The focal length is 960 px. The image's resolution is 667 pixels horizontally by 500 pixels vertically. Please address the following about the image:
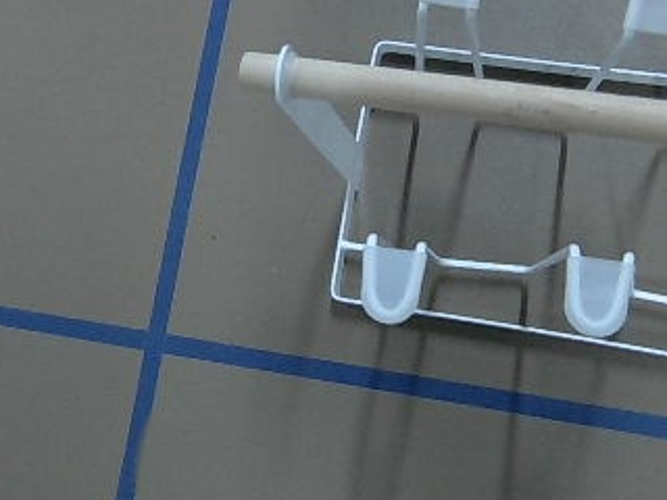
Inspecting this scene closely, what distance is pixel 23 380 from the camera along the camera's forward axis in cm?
50.3

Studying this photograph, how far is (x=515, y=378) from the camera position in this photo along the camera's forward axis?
0.46 m

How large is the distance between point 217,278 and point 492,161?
0.491 ft

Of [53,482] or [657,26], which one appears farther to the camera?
[53,482]

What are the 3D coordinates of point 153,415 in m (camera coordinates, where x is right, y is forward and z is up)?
(-0.090, 0.488, -0.083)

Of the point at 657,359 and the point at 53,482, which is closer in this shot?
the point at 657,359

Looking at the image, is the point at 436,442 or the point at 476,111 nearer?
the point at 476,111

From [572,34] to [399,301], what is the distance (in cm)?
21.9

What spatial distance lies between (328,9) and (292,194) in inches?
3.91

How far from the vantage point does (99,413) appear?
0.49m

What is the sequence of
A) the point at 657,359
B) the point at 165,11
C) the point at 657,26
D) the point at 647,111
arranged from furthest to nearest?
the point at 165,11, the point at 657,359, the point at 657,26, the point at 647,111

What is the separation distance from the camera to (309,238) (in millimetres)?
483

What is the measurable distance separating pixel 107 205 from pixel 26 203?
47mm

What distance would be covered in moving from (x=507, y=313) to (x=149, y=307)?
18.0 centimetres

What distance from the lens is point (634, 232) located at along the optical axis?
17.88 inches

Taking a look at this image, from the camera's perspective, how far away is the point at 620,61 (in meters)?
0.46

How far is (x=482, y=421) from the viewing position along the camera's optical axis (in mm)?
457

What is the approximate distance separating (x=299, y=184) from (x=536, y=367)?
0.15 metres

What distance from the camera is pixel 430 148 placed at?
476 millimetres

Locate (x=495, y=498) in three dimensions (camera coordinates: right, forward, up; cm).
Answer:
(7.4, 45.2, -11.4)

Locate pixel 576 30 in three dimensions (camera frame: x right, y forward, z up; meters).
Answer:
(0.119, 0.470, 0.108)

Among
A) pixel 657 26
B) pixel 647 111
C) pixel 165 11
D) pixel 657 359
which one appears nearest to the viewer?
pixel 647 111

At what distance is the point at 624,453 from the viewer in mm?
444
